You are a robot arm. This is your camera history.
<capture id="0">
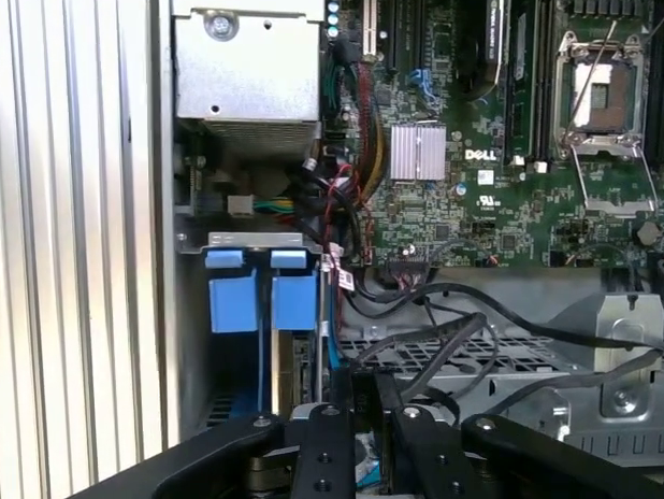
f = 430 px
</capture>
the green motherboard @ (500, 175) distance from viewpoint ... 35 cm.
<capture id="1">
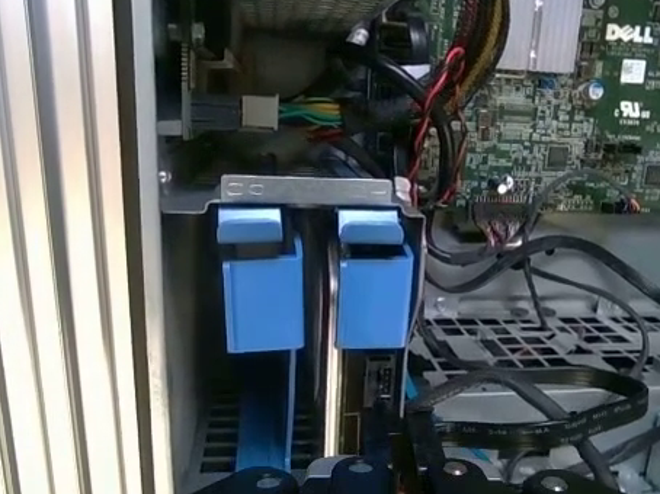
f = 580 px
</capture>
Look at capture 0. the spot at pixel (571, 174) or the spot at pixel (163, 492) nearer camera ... The spot at pixel (163, 492).
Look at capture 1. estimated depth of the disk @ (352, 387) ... 17 cm.
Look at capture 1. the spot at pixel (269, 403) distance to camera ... 26 cm.
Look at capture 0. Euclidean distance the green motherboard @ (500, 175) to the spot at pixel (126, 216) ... 31 cm.
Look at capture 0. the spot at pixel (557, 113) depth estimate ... 35 cm.
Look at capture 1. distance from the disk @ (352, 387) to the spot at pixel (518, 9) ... 20 cm.
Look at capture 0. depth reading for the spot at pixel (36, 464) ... 34 cm.
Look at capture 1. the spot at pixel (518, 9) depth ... 27 cm.
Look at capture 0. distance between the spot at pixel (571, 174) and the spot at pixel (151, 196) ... 35 cm.
